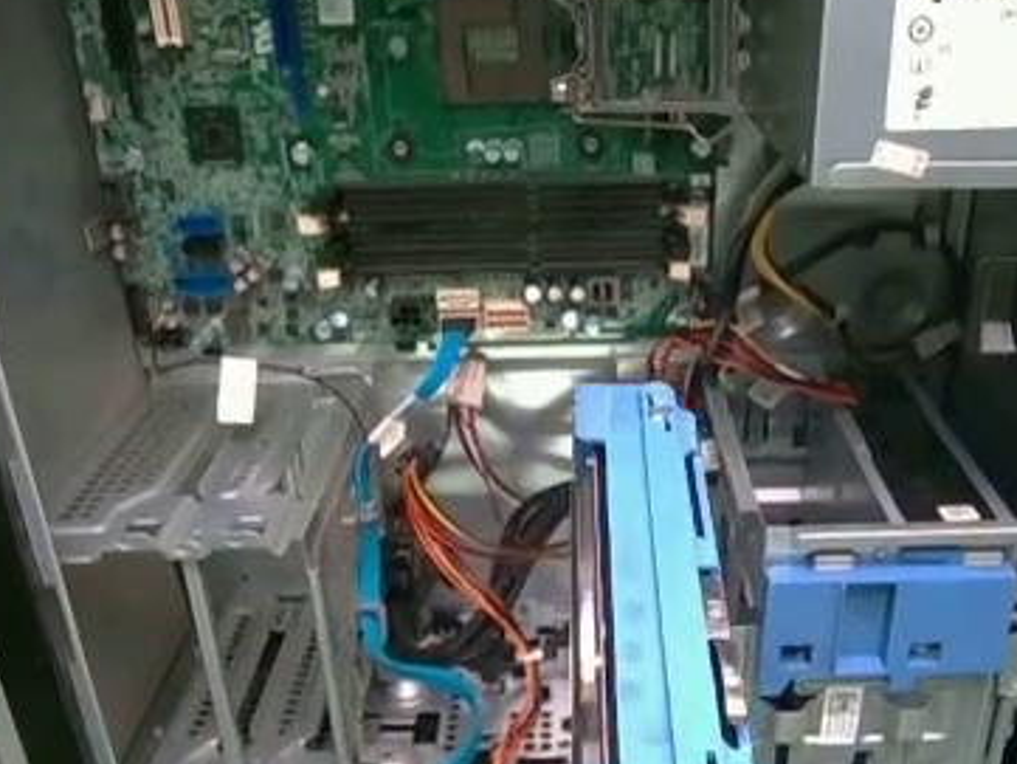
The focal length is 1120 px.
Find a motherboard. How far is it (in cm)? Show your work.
Pixel: (409, 63)
Edges: (85, 85), (731, 85)
Span in pixels = 731 - 85 = 646 px
True span ≈ 24.5 cm
Distance from the camera = focal length · true span / span in pixels = 1120 · 24.5 / 646 = 42.5 cm
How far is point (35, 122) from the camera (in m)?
0.385
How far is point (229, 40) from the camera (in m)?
0.416
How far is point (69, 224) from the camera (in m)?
0.416
